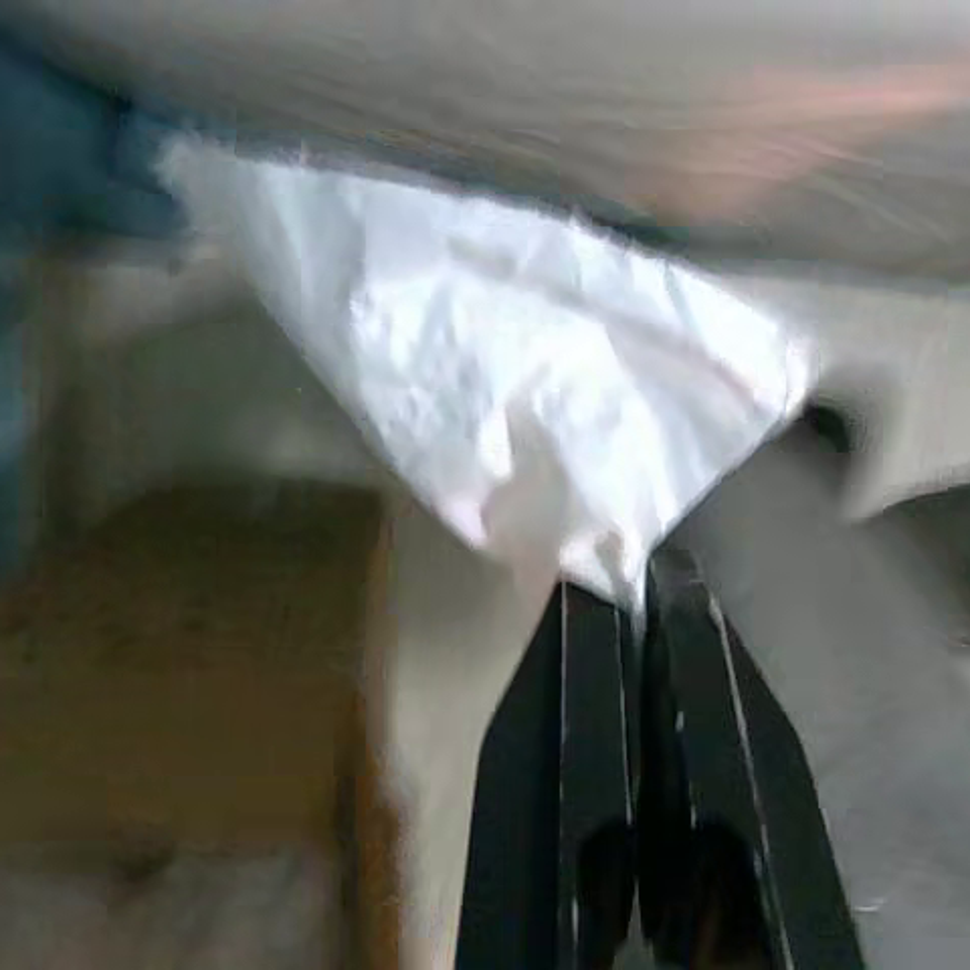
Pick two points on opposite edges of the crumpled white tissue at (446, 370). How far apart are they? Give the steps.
Real span ≈ 3.8 cm
Edges: (402, 478), (513, 207)
Span in the image = √((513 − 402)² + (478 − 207)²) = 293 px
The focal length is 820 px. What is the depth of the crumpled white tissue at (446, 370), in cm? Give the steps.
Depth = focal length × real span / span in the image = 820 × 3.8 / 293 = 10.6 cm
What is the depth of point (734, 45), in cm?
27.1
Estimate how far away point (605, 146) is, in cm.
37.1
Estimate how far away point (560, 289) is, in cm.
10.3
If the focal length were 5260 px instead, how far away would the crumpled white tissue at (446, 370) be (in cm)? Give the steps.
Depth = focal length × real span / span in the image = 5260 × 3.8 / 293 = 68.2 cm
